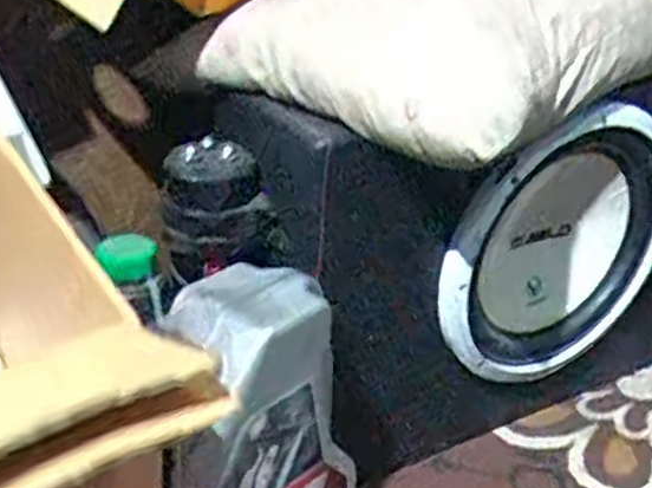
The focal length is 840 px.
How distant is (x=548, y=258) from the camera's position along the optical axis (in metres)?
0.921

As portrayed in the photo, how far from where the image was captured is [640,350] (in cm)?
110.0

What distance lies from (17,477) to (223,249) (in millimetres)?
422

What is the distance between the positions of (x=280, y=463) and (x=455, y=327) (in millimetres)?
267

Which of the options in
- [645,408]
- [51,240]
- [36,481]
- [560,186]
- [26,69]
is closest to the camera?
[36,481]

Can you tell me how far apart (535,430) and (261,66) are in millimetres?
537

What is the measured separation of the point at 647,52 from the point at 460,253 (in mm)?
267

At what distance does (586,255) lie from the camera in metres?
0.941

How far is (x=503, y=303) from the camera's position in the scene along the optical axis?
90.8 cm

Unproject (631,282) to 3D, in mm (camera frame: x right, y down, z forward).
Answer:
(356, 46, 975)

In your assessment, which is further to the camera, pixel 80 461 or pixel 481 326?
pixel 481 326

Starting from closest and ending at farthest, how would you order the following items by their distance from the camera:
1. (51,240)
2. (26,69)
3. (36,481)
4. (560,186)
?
(36,481)
(51,240)
(26,69)
(560,186)

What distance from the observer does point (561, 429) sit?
98.6 cm

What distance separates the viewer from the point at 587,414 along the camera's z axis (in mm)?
1006

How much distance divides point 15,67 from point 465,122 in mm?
394

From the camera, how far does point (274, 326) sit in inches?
23.79

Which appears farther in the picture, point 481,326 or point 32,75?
point 481,326

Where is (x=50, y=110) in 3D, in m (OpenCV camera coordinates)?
(-0.265, -0.128, 0.824)

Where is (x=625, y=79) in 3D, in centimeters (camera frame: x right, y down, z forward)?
(28.4, -15.5, 79.7)

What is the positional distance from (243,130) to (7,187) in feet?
0.721

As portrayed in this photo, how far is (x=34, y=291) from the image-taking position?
652 mm

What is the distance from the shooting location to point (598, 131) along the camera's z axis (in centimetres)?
83.0

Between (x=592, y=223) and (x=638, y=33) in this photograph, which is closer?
(x=638, y=33)
